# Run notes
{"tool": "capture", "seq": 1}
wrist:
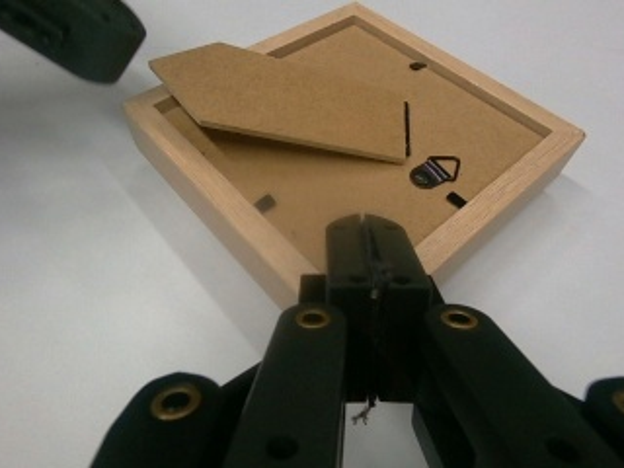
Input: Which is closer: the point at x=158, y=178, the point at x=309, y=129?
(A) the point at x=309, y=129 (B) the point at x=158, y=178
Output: (A)
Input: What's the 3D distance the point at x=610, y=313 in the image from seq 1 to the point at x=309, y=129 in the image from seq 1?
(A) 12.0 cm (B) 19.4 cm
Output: (A)
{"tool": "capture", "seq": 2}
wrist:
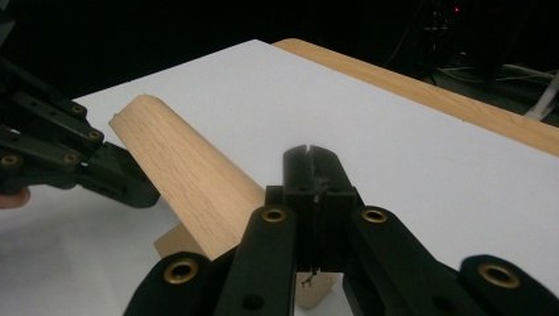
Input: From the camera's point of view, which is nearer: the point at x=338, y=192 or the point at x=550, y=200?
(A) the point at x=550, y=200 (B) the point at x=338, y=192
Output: (B)
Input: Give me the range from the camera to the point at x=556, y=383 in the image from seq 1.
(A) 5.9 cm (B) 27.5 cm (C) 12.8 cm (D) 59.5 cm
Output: (C)
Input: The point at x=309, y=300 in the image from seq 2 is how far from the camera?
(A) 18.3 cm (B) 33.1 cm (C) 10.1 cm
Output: (A)
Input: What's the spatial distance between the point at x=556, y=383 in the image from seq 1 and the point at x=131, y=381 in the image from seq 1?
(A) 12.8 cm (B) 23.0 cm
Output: (A)
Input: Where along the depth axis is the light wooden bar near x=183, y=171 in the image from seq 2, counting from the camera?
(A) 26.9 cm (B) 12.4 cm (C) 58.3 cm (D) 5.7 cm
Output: (B)
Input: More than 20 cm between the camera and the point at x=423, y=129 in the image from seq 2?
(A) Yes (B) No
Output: (A)
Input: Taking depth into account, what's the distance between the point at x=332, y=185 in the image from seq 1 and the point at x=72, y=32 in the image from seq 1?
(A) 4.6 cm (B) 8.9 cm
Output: (B)
